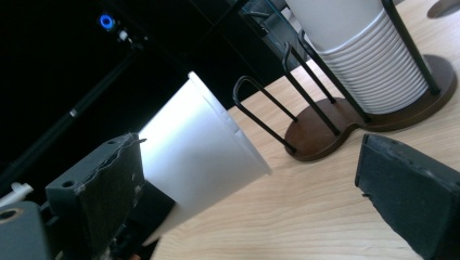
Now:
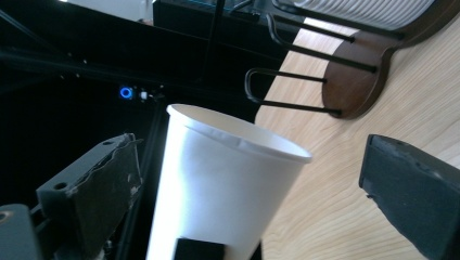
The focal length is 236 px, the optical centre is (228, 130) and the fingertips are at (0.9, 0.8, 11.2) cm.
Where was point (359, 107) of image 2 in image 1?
[311, 155]
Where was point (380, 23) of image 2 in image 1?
[360, 102]
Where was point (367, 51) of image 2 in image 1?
[339, 116]
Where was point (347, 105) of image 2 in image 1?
[303, 148]
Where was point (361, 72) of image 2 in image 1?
[327, 129]
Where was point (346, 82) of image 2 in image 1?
[312, 131]
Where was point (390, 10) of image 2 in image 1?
[374, 96]
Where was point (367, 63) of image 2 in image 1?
[335, 125]
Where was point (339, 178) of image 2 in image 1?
[265, 201]
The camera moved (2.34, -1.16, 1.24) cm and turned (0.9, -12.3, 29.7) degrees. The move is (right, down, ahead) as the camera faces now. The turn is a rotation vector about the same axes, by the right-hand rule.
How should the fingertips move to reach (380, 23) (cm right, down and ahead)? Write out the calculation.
Match in image 1: (360, 102)
Lens distortion: small
Without the rotation = (360, 102) rotated by (-0.9, 12.3, -29.7) degrees = (396, 17)
Parallax in x = 396 - 380 = 16 px
Pixels from centre = 396 - 228 = 168 px
Depth = (focal length * move right - pixels from centre * move ahead) / parallax = (236 * 2.34 - 168 * 1.24) / 16 = (552.24 - 208.32) / 16 = 343.92 / 16 = 21.5 cm
Right of the camera: about 13.9 cm
Down from the camera: about -9.9 cm
From the fingertips = (right, down, depth) - fingertips = (13.9, -9.9, 21.5) - (0.9, 0.8, 11.2) = (13.0, -10.7, 10.3) cm
If I closed now, would that point be between the fingertips? no
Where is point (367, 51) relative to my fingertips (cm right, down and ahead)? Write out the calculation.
Match in image 1: (339, 116)
Lens distortion: small
Without the rotation = (339, 116) rotated by (-0.9, 12.3, -29.7) degrees = (381, 44)
Parallax in x = 381 - 367 = 14 px
Pixels from centre = 381 - 228 = 153 px
Depth = (focal length * move right - pixels from centre * move ahead) / parallax = (236 * 2.34 - 153 * 1.24) / 14 = (552.24 - 189.72) / 14 = 362.52 / 14 = 25.9 cm
Right of the camera = (x - centre x) * depth / focal length = (367 - 228) * 25.9 / 236 = 15.3 cm
Down from the camera = (y - centre y) * depth / focal length = (51 - 130) * 25.9 / 236 = -8.7 cm
From the fingertips = (right, down, depth) - fingertips = (15.3, -8.7, 25.9) - (0.9, 0.8, 11.2) = (14.4, -9.5, 14.7) cm
If I closed now, would that point be between the fingertips? no
